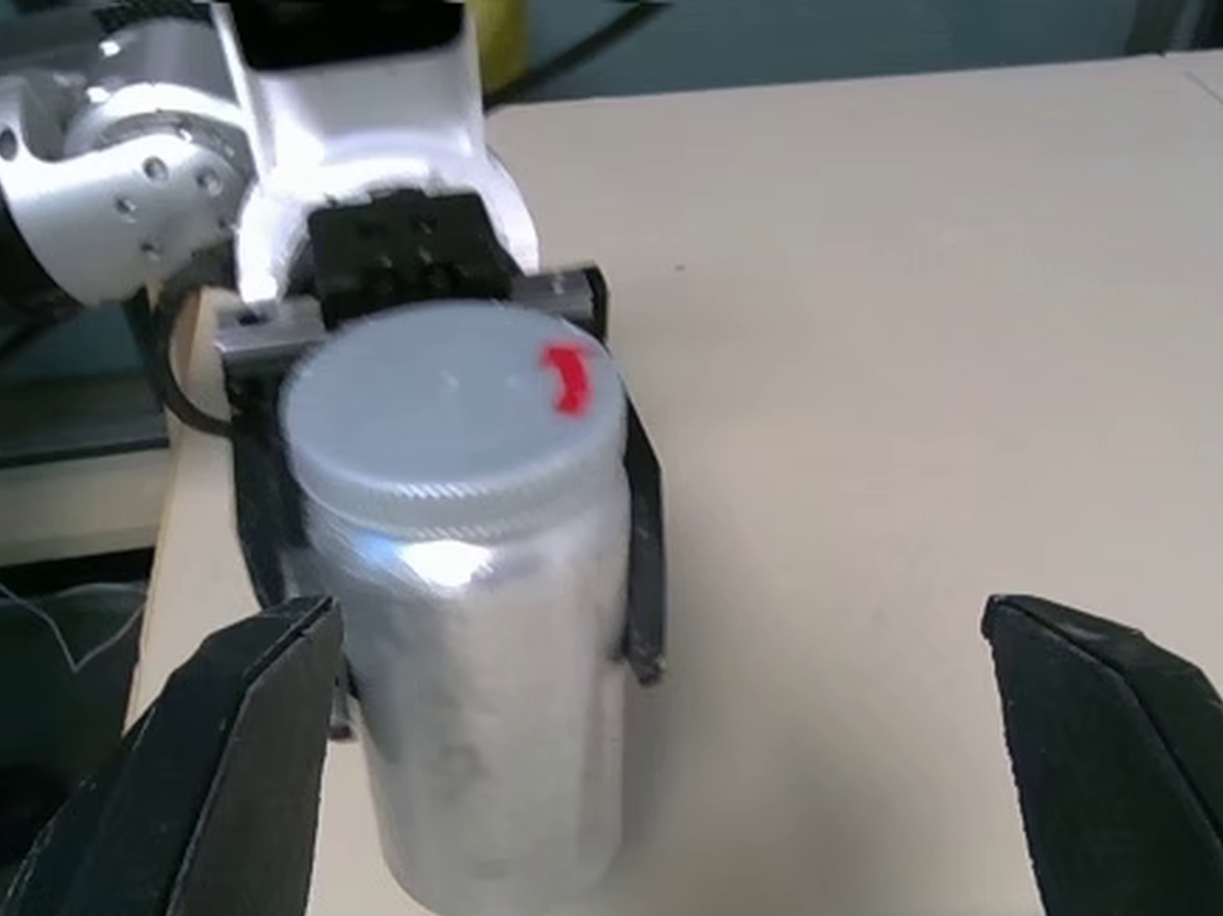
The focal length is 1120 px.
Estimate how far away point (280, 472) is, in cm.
19.8
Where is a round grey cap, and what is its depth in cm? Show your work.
Location: (441, 418)
Opposite edges: (283, 418), (624, 418)
Apparent size = 624 - 283 = 341 px
Physical size: about 5.0 cm
Depth = focal length * physical size / apparent size = 1120 * 5.0 / 341 = 16.4 cm
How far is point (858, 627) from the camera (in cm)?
37.5
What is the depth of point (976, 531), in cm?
40.8
